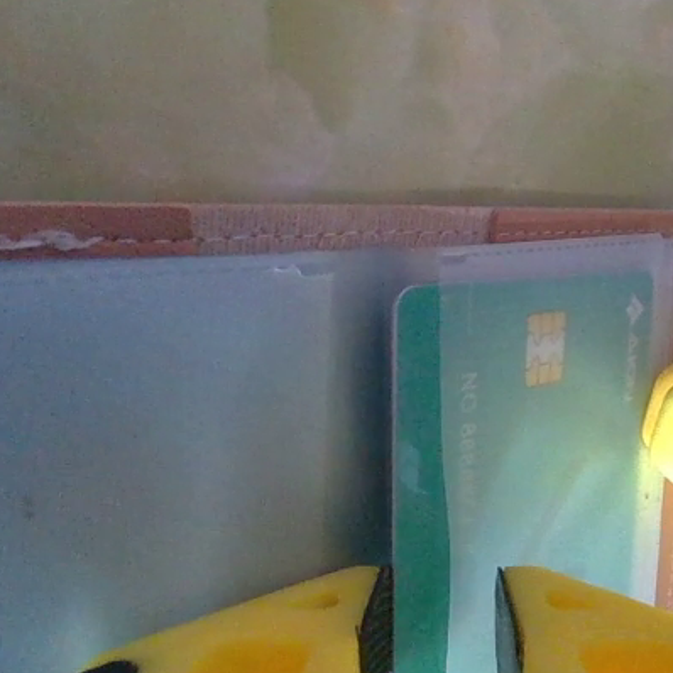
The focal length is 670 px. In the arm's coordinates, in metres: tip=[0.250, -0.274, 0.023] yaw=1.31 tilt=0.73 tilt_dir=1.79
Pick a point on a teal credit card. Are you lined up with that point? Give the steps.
Teal credit card: at (547, 403)
Spot straight below the gripper: (443, 556)
Offset right in the picture ≈ 0.021 m
Offset up in the picture ≈ 0.020 m
Picture right, in the arm's axes = (cos(yaw), sin(yaw)) = (cos(1.31), sin(1.31)) = (0.258, 0.966)
Picture up, in the arm's axes = (-sin(yaw), cos(yaw)) = (-0.966, 0.258)
Move = offset right × picture right + offset up × picture up = 0.021 × (0.258, 0.966) + 0.020 × (-0.966, 0.258) = (-0.014, 0.025) m
New position = tip + move = (0.250, -0.274) + (-0.014, 0.025) = (0.236, -0.249) m
Length of the move = √((-0.014)² + 0.025²) = 0.029 m
Lined up (within 0.02 m)? 0.029 ≥ 0.02, so no
